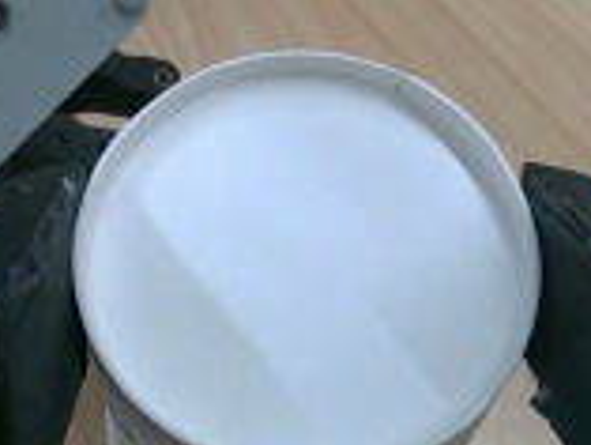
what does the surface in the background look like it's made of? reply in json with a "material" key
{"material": "wood"}

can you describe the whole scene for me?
a white, round, cup-like object with a raised rim fills most of the view, with dark gripper fingers on its left and right. bands of light and shadow fall across its pale flat face. behind it is a light wood-grain surface, and a grey piece of hardware pokes into the top left corner.

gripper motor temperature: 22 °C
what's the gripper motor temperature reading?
22 °c

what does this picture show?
a round white container, seen from above, sits between two dark gripper fingers over a light wood surface.

How far back from the lens is the point at (303,314) in cm? Return JSON.
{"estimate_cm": 8.8}

